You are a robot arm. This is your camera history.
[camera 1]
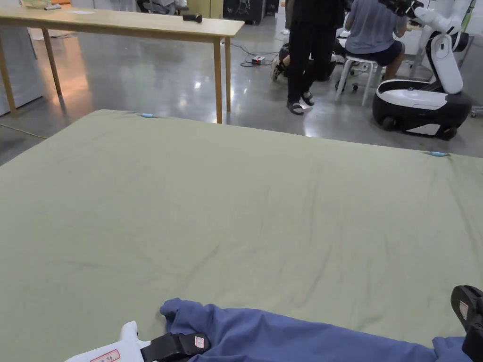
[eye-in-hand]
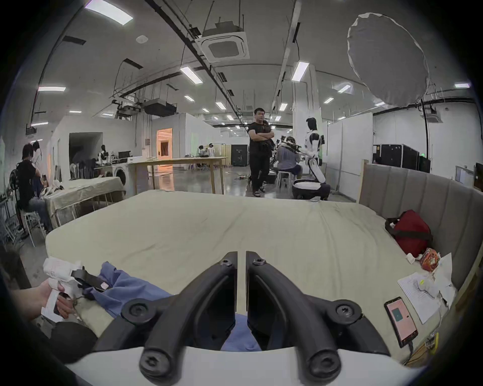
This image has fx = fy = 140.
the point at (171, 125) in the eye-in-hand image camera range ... 6.38 m
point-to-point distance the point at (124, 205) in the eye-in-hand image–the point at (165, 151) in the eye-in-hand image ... 7.50 m
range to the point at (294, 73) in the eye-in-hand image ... 3.10 m
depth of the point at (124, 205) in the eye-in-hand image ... 0.86 m
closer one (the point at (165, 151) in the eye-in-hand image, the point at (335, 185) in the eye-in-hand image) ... the point at (335, 185) in the eye-in-hand image
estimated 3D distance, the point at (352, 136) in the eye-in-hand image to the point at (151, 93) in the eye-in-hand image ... 8.86 m
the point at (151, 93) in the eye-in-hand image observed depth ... 5.38 m
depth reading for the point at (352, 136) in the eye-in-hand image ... 2.26 m
